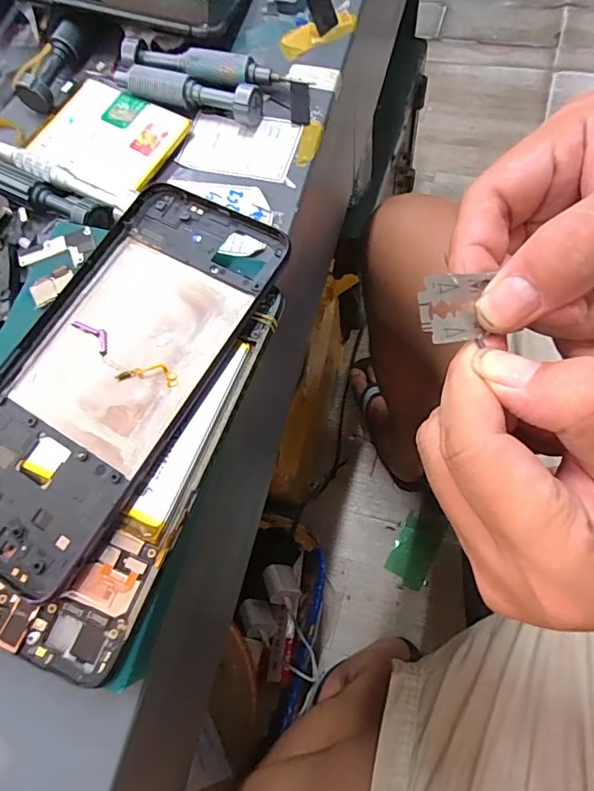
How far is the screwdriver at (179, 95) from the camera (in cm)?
24.7
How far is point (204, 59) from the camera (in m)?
0.244
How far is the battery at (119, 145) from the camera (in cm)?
24.5
